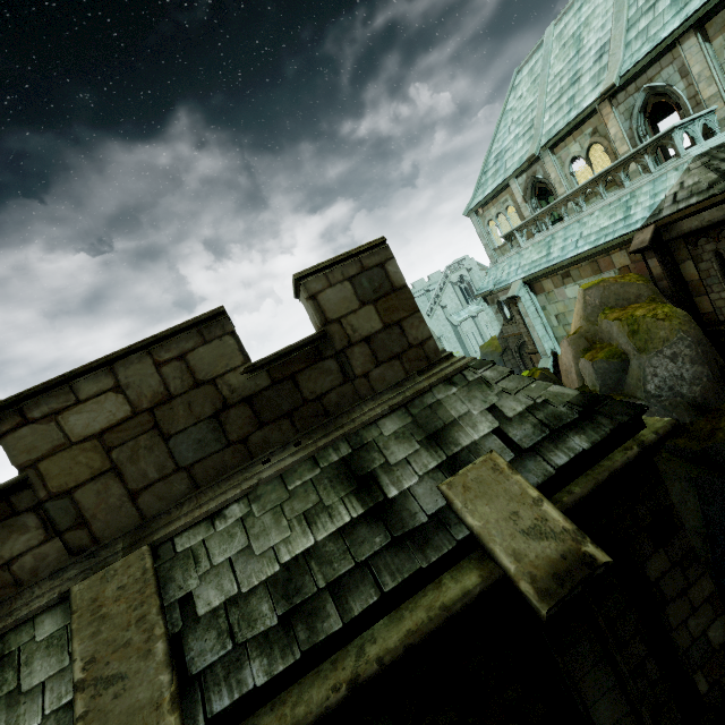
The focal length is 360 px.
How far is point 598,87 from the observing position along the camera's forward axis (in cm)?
1539

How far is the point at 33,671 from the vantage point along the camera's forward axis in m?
3.38

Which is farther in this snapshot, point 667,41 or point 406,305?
point 667,41

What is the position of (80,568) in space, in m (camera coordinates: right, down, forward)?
(-3.02, 2.21, 3.89)

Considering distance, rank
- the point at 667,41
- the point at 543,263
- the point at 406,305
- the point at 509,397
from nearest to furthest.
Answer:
the point at 509,397
the point at 406,305
the point at 667,41
the point at 543,263

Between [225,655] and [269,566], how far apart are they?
76 cm

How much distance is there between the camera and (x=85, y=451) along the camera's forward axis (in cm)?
403

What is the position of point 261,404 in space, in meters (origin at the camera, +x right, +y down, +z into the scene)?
(-1.26, 0.53, 4.51)

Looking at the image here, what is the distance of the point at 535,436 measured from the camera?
429cm

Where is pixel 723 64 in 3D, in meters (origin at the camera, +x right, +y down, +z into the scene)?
(11.90, -9.84, 11.95)

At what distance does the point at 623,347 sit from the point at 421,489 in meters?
11.6

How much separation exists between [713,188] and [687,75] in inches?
207

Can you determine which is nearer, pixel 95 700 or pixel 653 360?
pixel 95 700

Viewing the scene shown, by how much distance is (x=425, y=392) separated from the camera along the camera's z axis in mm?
4793

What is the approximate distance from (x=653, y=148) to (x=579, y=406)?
13.8 metres

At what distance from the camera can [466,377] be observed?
4.89 m

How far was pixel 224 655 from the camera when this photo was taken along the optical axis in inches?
130

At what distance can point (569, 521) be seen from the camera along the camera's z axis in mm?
3508

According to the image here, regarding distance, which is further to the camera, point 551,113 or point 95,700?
point 551,113

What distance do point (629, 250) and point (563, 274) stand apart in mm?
4113

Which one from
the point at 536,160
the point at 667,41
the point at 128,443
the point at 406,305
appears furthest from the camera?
the point at 536,160

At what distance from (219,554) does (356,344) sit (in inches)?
113

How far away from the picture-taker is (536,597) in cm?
312
